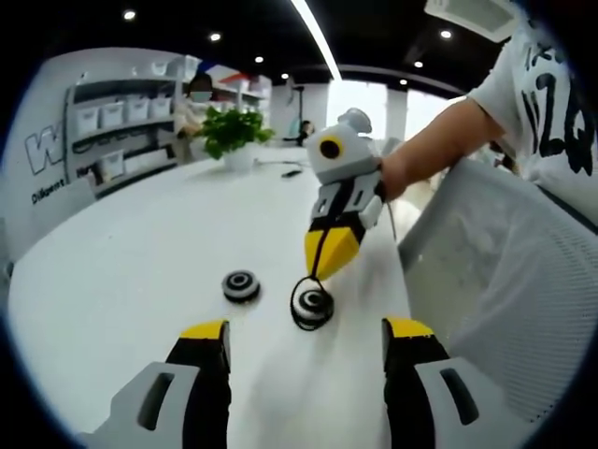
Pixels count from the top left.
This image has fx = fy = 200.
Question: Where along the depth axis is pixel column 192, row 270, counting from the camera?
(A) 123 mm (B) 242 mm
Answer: (B) 242 mm

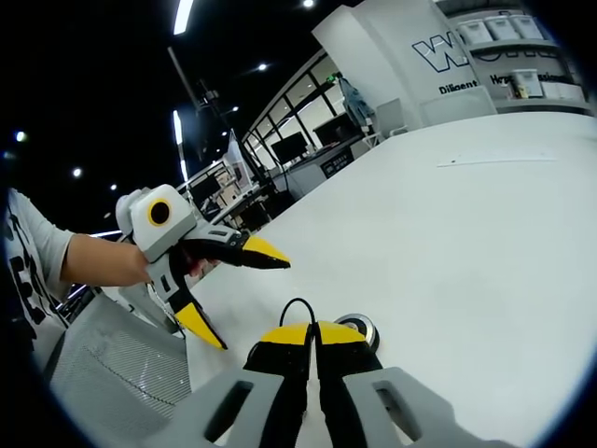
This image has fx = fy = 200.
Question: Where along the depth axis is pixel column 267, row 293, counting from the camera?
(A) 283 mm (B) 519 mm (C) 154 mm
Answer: (A) 283 mm

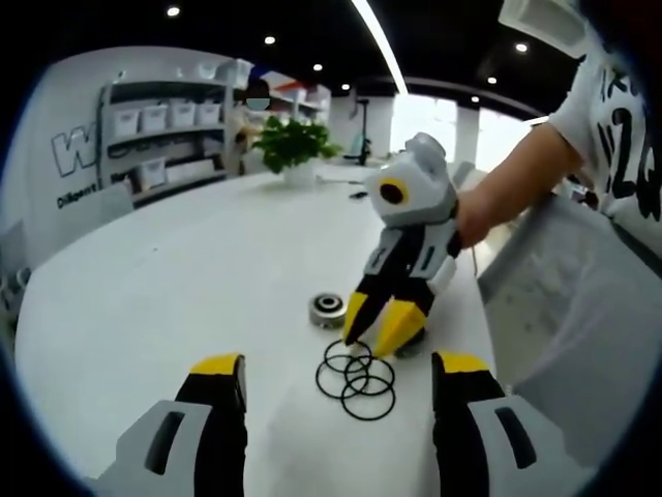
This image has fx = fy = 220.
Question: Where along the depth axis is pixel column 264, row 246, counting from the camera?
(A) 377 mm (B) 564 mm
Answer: (A) 377 mm

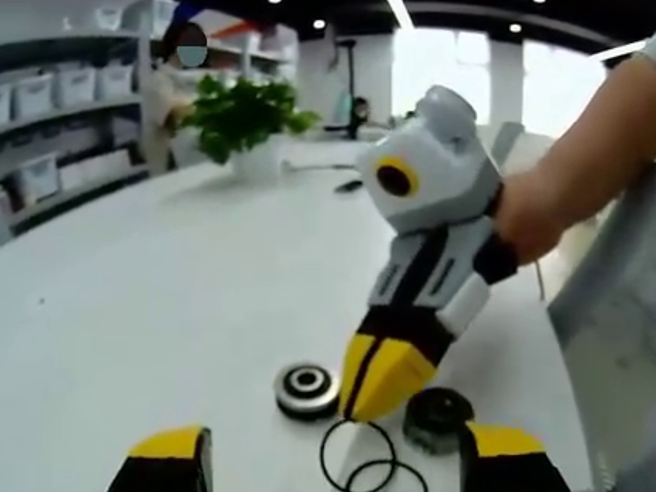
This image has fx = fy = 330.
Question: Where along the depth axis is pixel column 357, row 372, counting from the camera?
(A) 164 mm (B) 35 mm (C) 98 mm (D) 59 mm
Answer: (A) 164 mm

